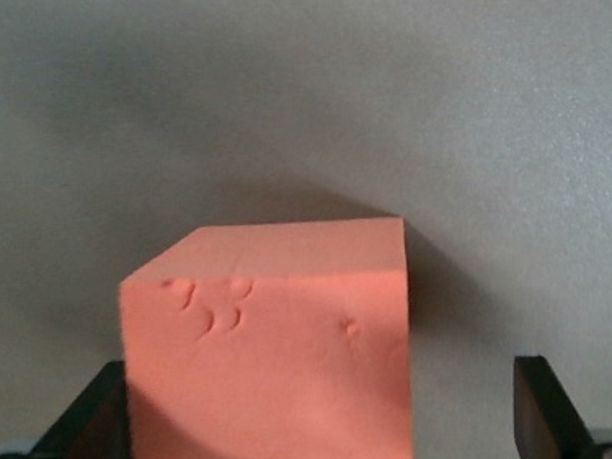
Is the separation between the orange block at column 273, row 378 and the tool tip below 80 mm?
Yep
